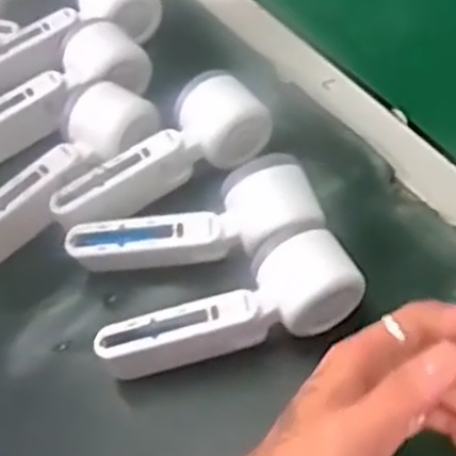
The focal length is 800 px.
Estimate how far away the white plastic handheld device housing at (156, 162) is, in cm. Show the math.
Edge pixels: (66, 231), (244, 85)
Actual size ≈ 16.5 cm
Size in the image = √((244 − 66)² + (231 − 85)²) = 230 px
Distance from the camera = focal length × actual size / size in the image = 800 × 16.5 / 230 = 57.4 cm
